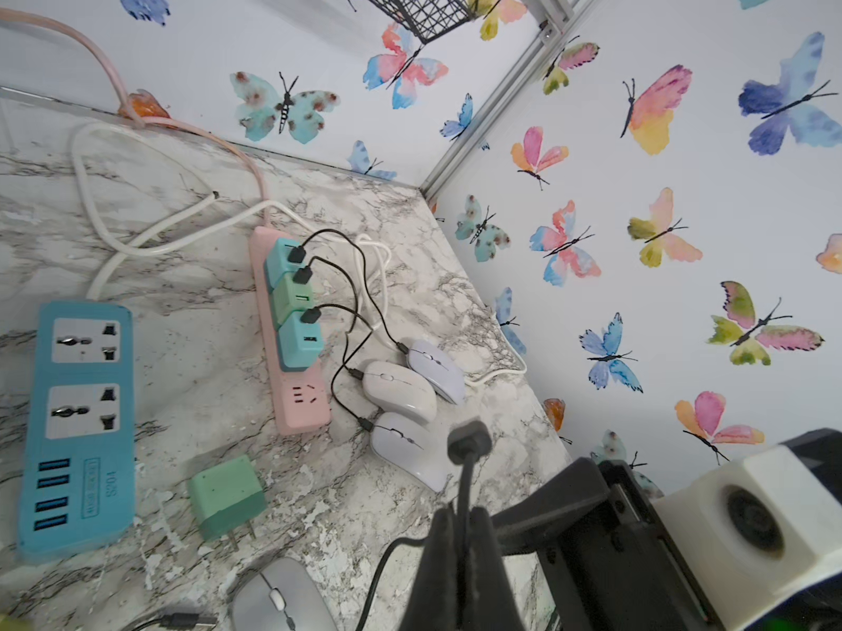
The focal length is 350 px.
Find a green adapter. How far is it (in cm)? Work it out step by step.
Pixel: (227, 494)
Opposite edges: (213, 467), (238, 525)
Span in the image = √((238 - 213)² + (525 - 467)²) = 63 px
True span ≈ 4.6 cm
Depth = focal length × true span / span in the image = 350 × 4.6 / 63 = 25.6 cm
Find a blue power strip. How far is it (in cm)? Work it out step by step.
Pixel: (76, 502)
Opposite edges: (76, 553), (77, 302)
Span in the image = √((77 - 76)² + (553 - 302)²) = 251 px
True span ≈ 15.9 cm
Depth = focal length × true span / span in the image = 350 × 15.9 / 251 = 22.2 cm
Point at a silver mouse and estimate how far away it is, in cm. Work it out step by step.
Pixel: (276, 603)
Opposite edges: (236, 594), (320, 594)
Span in the image = 320 - 236 = 84 px
True span ≈ 6.1 cm
Depth = focal length × true span / span in the image = 350 × 6.1 / 84 = 25.4 cm
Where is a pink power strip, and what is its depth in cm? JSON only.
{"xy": [297, 390], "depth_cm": 34.7}
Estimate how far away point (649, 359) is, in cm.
64.0
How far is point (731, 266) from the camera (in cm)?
55.7
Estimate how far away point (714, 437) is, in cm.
59.6
